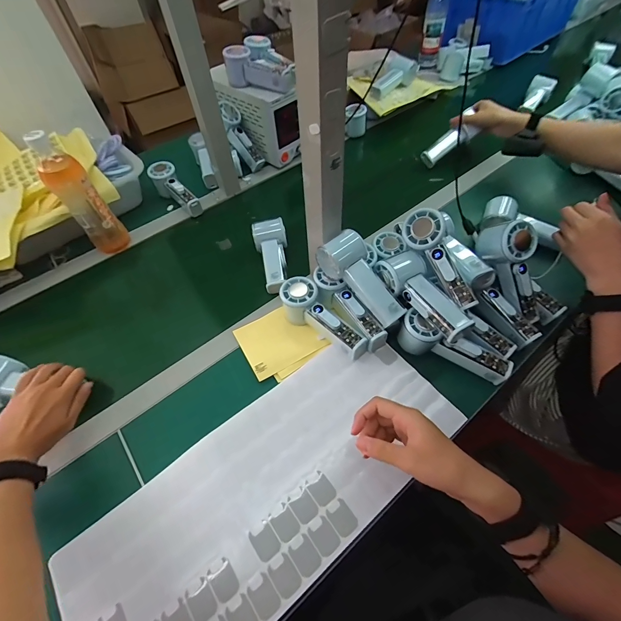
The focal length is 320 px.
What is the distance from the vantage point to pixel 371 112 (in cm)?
80.1

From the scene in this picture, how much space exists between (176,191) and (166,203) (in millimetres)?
64

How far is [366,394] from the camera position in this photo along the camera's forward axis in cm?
44.5

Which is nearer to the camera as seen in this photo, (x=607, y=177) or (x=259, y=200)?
(x=607, y=177)

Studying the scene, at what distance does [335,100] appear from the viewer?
13.13 inches

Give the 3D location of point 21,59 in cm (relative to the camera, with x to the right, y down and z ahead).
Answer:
(-57.2, -49.8, 63.0)

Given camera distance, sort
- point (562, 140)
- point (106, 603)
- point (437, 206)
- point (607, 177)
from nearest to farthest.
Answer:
point (106, 603) < point (437, 206) < point (607, 177) < point (562, 140)

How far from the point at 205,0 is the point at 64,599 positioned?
101.60 inches

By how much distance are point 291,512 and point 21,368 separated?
436 mm

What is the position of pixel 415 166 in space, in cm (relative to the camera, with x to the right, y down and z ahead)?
(25.4, -34.9, 77.0)

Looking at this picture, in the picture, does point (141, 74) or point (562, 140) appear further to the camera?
point (141, 74)

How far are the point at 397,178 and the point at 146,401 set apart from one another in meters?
0.76

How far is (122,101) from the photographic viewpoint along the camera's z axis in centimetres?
185.2

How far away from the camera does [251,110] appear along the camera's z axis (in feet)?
2.30

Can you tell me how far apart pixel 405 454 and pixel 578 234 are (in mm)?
405

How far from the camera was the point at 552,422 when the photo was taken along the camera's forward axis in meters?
0.59

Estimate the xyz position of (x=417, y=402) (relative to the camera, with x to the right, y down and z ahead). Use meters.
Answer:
(0.146, 0.126, 0.436)

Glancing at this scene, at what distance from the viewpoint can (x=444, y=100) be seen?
91.6 cm

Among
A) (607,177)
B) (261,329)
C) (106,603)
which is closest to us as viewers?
(106,603)

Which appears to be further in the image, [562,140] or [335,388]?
[562,140]

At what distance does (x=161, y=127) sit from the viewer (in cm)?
194.1

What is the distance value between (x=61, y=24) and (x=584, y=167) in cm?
266.3

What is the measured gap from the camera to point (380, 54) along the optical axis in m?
0.88
